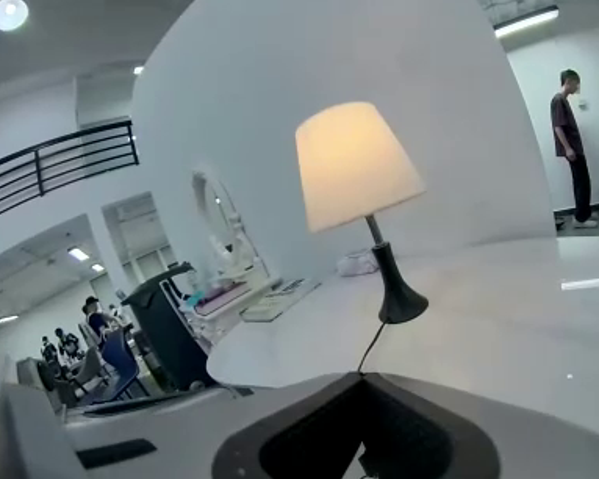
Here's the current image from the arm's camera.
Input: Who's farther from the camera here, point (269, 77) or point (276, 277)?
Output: Point (276, 277) is further away.
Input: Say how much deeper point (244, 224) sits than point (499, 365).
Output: Something like 126.4 cm.
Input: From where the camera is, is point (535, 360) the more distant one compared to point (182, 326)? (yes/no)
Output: No.
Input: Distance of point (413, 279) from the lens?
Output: 51.8 cm or so.
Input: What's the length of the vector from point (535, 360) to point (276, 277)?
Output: ~127.8 cm
